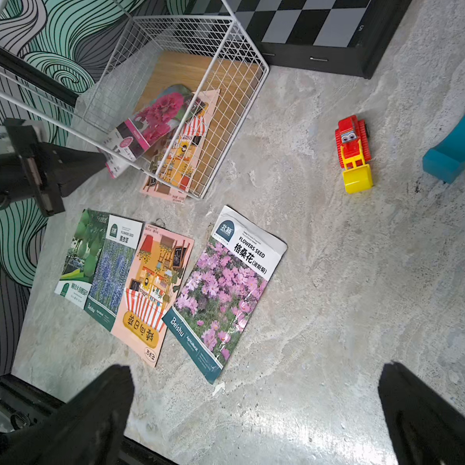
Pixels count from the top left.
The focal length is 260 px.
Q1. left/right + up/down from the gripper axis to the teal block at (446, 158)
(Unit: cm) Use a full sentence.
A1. You point straight at the teal block at (446, 158) after moving 15.6cm right and 4.3cm up.

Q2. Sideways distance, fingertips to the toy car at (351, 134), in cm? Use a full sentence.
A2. To line the gripper up with the toy car at (351, 134), it needs to move 9.8cm right.

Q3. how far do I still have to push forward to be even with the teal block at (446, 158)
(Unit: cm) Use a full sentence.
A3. The forward distance from the fingertips along the approach axis to the teal block at (446, 158) is 14.6cm.

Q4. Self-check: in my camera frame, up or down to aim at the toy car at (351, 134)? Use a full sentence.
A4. In the wrist camera image, pointing straight at the toy car at (351, 134) requires the gripper to move up.

